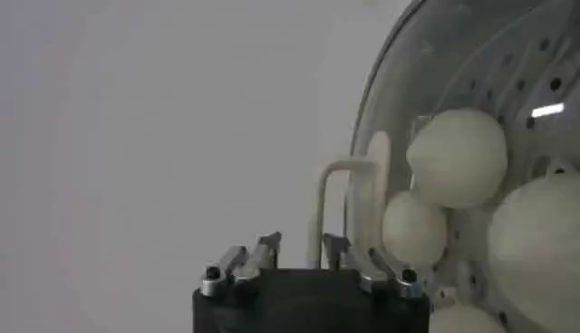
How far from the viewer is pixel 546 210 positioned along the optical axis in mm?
131

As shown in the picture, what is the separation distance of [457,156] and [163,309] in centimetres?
49.3

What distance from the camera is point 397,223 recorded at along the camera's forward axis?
27.3 cm

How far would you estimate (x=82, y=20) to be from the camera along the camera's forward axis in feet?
1.565

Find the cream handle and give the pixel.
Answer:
(341, 165)

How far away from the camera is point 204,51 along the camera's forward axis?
488 millimetres

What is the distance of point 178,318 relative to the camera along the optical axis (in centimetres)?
48.8

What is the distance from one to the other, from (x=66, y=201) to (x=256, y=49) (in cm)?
39.7

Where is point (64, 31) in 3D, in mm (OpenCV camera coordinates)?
(-358, -218, 475)

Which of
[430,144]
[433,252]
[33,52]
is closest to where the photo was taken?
[430,144]

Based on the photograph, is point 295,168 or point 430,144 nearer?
point 430,144

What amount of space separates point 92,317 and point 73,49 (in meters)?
0.434

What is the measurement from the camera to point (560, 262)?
12.3 centimetres

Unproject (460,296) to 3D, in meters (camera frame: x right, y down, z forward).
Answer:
(0.141, 0.106, 0.242)

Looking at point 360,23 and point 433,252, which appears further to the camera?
point 360,23

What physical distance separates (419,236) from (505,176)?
87 mm

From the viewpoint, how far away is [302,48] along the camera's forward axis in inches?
19.66

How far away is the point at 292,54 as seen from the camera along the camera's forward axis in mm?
498
